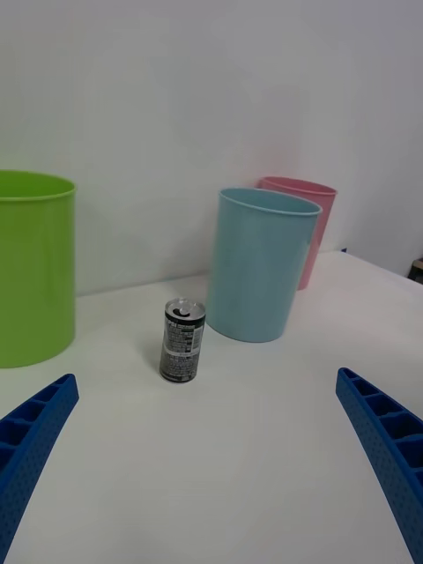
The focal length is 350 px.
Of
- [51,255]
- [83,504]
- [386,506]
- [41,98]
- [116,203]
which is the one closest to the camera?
[83,504]

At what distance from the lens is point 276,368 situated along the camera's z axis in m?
0.515

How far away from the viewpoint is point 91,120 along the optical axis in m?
0.522

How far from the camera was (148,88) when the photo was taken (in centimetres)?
55.3

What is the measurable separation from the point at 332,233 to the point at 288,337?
1.850ft

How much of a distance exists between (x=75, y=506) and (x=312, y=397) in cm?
30.8

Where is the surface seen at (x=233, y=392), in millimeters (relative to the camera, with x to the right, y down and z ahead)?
(31, 143, 456)

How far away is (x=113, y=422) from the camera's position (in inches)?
15.21

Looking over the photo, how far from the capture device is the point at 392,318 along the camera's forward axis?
72.1 cm

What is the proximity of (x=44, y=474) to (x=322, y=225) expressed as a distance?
0.651 metres

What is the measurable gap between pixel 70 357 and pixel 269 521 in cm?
32.0

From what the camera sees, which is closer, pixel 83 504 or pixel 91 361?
pixel 83 504

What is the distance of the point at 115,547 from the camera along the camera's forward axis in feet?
0.894

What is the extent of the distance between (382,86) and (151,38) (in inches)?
26.80

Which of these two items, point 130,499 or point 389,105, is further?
point 389,105

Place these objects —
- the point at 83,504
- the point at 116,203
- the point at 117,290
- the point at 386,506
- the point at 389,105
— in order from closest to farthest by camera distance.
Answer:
the point at 83,504 < the point at 386,506 < the point at 116,203 < the point at 117,290 < the point at 389,105

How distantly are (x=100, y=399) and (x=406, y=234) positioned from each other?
4.503 feet

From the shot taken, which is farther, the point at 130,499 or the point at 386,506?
the point at 386,506

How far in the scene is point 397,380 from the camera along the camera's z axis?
1.722ft

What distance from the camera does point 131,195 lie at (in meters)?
0.614

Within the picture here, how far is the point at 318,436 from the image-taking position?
0.403 metres

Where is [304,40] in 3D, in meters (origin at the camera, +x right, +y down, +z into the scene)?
(0.191, -0.493, 0.696)

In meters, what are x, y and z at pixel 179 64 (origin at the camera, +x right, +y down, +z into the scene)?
(-0.051, -0.361, 0.566)
